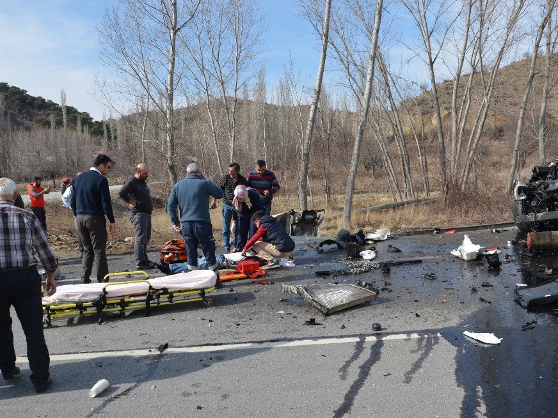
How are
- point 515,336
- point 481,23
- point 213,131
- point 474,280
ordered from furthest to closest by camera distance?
point 213,131
point 481,23
point 474,280
point 515,336

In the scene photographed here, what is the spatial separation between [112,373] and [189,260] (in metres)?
3.08

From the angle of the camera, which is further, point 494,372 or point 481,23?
point 481,23

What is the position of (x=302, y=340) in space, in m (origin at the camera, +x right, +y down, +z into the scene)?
(0.25, 1.40, 4.76)

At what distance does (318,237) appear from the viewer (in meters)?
11.6

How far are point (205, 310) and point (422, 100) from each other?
64183 mm

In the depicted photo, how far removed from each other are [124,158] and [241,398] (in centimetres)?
4566

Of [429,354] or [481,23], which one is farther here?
[481,23]

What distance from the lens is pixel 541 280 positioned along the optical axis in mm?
6408

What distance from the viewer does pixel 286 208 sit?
27.0 meters

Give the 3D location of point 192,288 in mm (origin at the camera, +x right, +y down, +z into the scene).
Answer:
(-1187, 1092, 6212)

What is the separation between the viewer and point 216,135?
101 feet

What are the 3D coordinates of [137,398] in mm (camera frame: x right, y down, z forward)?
(-1161, 1556, 3727)

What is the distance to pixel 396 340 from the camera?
459 centimetres

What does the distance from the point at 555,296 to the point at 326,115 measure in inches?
1479

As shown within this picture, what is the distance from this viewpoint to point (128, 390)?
389 centimetres

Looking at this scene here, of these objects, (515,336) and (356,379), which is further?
(515,336)

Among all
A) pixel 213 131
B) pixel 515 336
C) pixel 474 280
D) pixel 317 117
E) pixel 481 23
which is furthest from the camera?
pixel 317 117

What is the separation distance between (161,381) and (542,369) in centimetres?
326

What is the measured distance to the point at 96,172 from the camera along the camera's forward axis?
7423mm

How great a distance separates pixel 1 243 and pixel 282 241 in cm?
498

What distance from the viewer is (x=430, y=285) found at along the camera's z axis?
675 centimetres

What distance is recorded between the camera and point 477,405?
3237 mm
